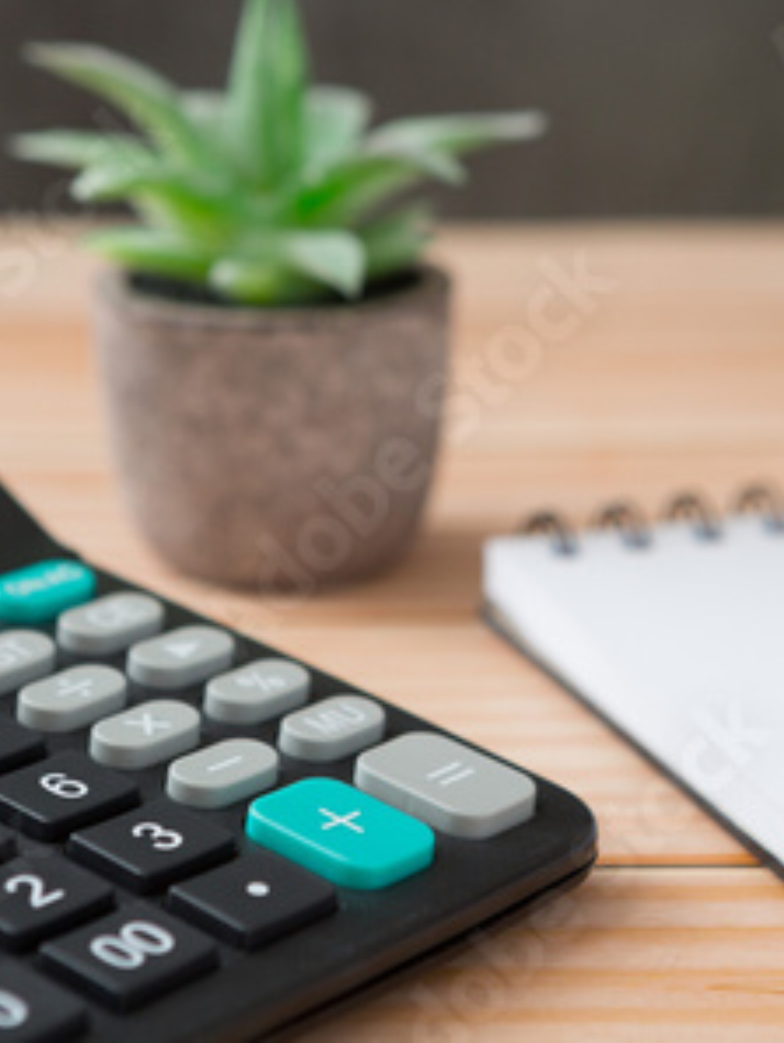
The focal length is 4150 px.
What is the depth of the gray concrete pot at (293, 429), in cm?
75.1
